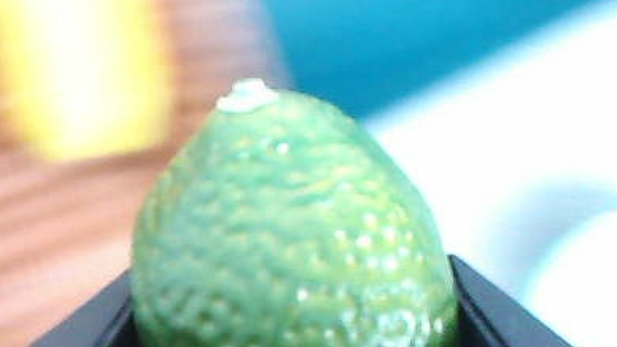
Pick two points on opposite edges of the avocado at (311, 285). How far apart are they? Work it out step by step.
Real size ≈ 4.4 cm
Edges: (133, 299), (452, 274)
Size in pixels = √((452 − 133)² + (299 − 274)²) = 320 px
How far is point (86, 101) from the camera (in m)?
0.262
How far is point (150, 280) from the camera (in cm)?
9.5
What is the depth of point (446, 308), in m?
0.096
